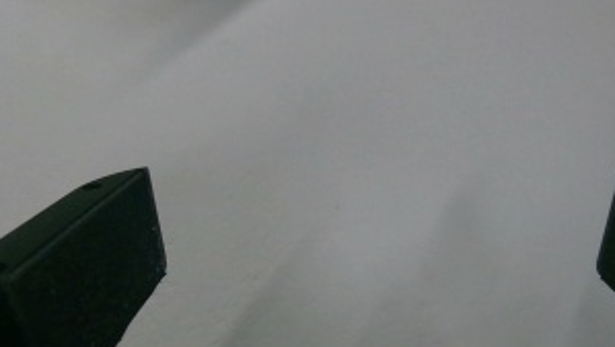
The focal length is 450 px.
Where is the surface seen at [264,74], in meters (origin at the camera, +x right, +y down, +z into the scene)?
(-0.017, -0.039, 0.183)

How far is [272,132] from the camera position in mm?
167

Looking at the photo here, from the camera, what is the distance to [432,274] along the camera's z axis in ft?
0.435

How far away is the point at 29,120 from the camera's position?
18.0 centimetres

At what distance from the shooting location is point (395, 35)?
0.190 meters

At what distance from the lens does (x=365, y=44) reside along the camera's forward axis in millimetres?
188

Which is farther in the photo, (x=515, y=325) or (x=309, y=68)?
(x=309, y=68)

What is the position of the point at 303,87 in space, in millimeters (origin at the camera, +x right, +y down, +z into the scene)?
(-1, -34, 178)

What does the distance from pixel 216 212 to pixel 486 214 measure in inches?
3.50

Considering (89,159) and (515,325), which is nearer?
(515,325)

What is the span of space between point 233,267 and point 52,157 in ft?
0.269

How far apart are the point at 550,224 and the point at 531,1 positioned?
4.50 inches

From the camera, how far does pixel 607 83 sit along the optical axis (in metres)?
0.168

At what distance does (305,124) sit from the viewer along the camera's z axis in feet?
0.551

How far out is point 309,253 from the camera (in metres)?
0.140

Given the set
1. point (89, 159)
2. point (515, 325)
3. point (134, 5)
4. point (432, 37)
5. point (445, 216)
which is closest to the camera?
point (515, 325)

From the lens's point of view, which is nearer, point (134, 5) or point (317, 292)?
point (317, 292)

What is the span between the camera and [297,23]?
199 mm

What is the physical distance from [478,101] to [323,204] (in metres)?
0.073

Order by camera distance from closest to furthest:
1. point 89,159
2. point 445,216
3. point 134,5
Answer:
point 445,216 < point 89,159 < point 134,5

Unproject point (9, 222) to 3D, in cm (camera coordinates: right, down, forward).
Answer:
(-9.8, 1.7, 15.6)

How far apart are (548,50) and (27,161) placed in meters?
0.205

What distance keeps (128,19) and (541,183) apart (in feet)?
0.605
